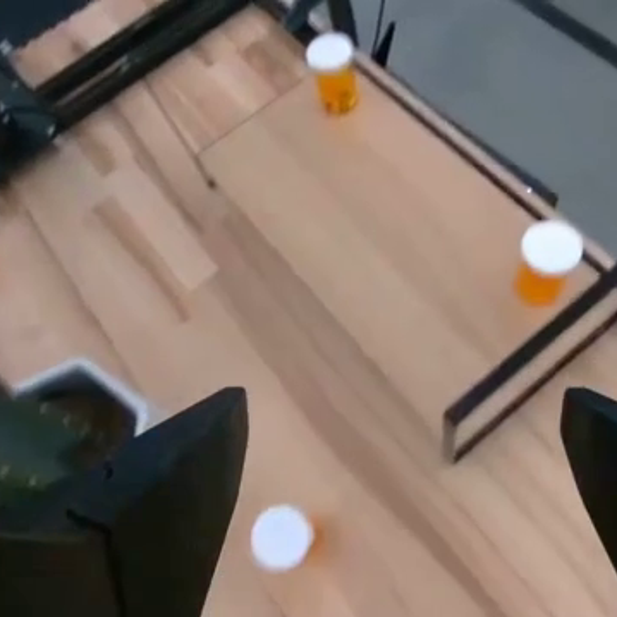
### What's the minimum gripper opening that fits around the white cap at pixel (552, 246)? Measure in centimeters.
4.4 cm.

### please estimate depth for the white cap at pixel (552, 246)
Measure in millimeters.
420 mm.

